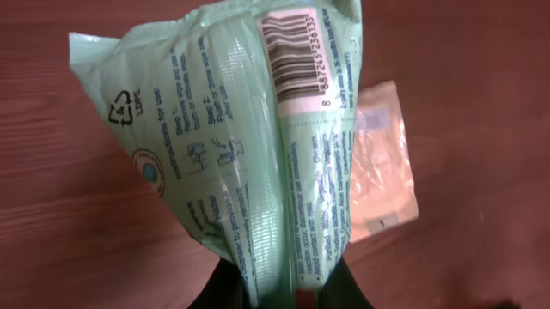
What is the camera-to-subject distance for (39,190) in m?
0.327

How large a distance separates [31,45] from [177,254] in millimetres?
308

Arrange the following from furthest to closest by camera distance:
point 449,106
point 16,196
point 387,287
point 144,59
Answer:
point 449,106 → point 387,287 → point 16,196 → point 144,59

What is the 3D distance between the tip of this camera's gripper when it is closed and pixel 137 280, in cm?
34.6

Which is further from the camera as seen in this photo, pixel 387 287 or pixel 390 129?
pixel 387 287

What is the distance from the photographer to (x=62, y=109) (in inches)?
13.14

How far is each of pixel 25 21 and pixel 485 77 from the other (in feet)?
2.447

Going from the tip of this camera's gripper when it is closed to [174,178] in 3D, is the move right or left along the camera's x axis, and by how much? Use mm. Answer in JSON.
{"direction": "left", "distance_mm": 23}

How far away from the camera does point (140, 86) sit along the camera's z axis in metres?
0.065

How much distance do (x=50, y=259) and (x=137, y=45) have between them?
38.4cm

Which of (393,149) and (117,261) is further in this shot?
(393,149)

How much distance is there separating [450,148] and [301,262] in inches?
22.29

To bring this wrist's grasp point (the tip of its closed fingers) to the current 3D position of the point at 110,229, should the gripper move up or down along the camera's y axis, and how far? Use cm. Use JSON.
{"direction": "down", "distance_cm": 6.0}

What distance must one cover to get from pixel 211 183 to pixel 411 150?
503 mm

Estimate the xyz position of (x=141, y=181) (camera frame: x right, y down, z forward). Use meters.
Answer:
(-0.175, 0.034, 0.361)

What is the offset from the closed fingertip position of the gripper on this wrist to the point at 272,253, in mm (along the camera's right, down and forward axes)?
(0, -11, -30)

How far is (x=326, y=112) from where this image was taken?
64 mm

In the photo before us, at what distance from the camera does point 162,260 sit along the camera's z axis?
0.370 metres

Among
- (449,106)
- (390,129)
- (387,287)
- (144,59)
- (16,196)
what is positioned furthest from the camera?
(449,106)

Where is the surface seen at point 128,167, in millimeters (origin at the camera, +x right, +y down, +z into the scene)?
(-189, 16, 356)

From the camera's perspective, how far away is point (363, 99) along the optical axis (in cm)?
44.8

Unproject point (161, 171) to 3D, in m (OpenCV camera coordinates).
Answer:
(-0.027, 0.004, 0.066)

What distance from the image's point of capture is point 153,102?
0.211 ft

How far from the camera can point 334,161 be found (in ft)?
0.210

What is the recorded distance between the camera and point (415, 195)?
50.0cm

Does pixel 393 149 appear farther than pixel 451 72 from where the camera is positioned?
No

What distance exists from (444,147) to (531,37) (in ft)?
1.109
